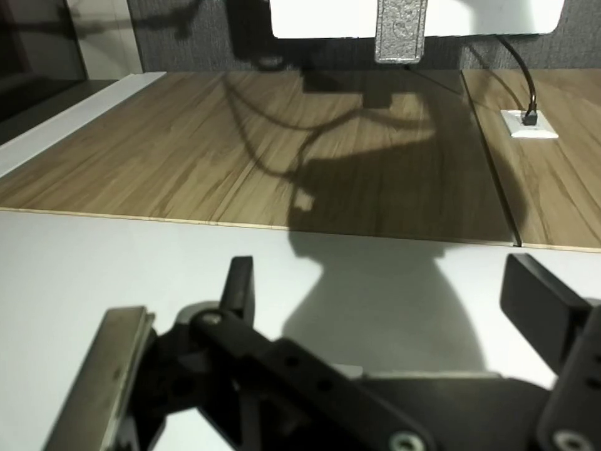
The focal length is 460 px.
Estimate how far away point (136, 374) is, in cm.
9.7
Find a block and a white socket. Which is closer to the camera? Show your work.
Block: at (400, 32), depth ~ 50.0 cm
White socket: at (530, 132), depth ~ 92.4 cm
Compare the depths: 50.0 < 92.4
Closer: block
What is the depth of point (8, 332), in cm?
55.8
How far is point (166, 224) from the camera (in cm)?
73.2
